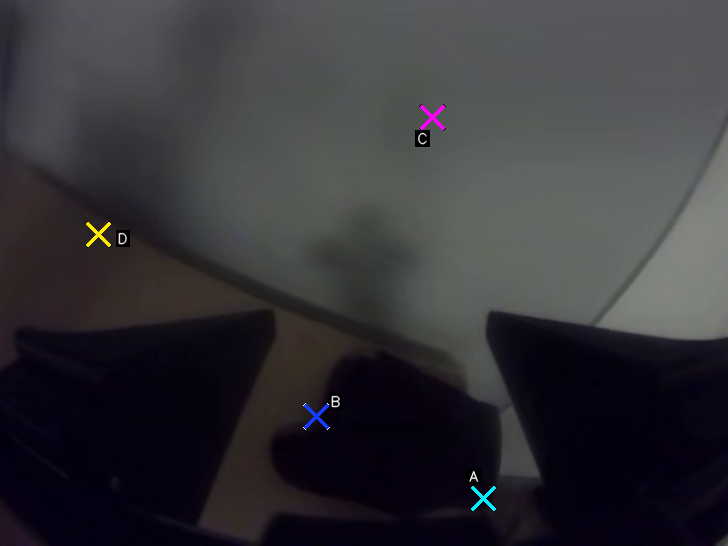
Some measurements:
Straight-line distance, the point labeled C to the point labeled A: 0.579 m.
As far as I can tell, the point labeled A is 0.407 m from the camera.
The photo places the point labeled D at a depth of 0.525 m.
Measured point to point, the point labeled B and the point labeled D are 0.522 m apart.
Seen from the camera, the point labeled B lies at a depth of 0.471 m.
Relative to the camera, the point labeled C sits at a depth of 0.481 m.
